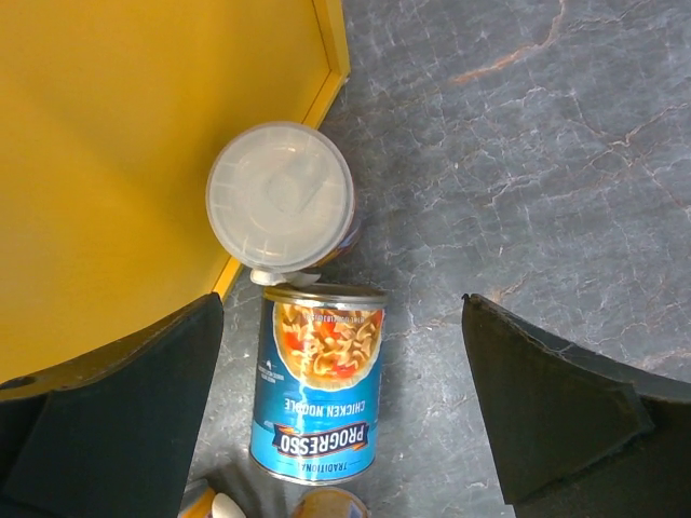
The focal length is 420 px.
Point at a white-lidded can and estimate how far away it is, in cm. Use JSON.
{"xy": [279, 189], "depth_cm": 18.4}
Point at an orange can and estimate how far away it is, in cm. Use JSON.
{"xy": [198, 499], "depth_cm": 29.4}
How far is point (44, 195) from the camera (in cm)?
11.7
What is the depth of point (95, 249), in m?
0.15
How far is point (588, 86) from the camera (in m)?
0.31
